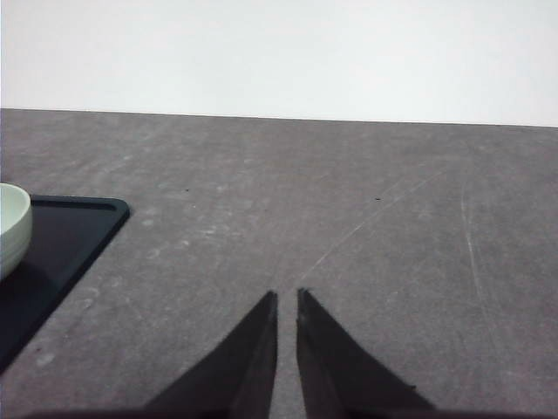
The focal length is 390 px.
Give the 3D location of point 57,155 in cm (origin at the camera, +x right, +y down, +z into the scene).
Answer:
(-32.0, -7.3, 55.3)

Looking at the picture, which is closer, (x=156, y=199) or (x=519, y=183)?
(x=156, y=199)

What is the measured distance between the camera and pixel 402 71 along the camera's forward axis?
66.3 centimetres

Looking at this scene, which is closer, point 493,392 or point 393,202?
point 493,392

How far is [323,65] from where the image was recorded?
0.67m

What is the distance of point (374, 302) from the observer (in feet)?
1.02

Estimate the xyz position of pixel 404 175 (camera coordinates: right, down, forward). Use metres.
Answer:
(0.153, -0.043, 0.514)

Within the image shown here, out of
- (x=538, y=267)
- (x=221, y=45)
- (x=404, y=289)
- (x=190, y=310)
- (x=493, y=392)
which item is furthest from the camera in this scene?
(x=221, y=45)

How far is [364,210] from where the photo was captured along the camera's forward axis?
0.43 meters

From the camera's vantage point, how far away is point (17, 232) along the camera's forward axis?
0.29 metres

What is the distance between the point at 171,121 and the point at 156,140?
0.09m

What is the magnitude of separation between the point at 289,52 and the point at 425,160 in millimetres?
290

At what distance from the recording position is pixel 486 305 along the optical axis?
30.9 cm

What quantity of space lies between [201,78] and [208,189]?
308mm

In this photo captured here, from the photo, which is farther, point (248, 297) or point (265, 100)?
point (265, 100)

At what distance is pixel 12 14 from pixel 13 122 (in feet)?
0.59

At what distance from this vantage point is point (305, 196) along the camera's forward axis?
460mm

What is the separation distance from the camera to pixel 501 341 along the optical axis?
27.9 centimetres

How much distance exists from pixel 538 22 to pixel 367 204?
446 mm

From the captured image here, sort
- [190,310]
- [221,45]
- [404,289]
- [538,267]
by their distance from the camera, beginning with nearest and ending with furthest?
[190,310], [404,289], [538,267], [221,45]

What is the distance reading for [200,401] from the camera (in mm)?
69

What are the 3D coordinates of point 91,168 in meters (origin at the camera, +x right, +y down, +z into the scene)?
(-0.253, -0.052, 0.516)

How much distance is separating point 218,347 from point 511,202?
45.7 centimetres
